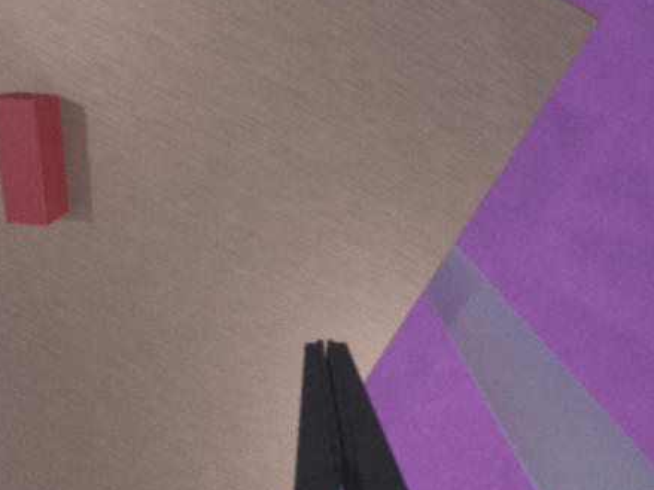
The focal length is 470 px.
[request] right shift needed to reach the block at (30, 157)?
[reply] No
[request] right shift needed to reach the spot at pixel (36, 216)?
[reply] No
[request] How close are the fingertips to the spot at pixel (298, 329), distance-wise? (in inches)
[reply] Roughly 6.5 inches
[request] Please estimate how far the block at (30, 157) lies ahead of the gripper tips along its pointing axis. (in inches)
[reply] Roughly 4.8 inches
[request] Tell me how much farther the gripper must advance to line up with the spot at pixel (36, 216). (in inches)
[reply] Roughly 4.8 inches
